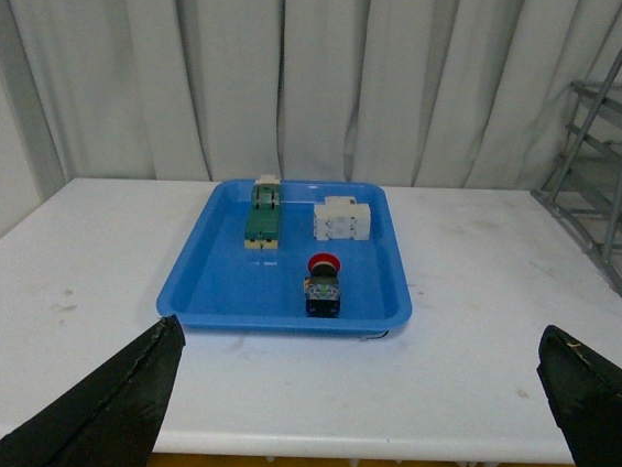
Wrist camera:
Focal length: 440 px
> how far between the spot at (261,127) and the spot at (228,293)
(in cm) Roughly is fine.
It comes to 31 cm.
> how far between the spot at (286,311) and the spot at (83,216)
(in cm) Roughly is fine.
It comes to 37 cm.
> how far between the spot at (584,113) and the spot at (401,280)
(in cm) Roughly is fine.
It comes to 43 cm.
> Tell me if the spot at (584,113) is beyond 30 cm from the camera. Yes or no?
yes
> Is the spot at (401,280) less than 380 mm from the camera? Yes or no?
no
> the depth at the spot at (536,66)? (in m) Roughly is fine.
I'd say 0.62 m.
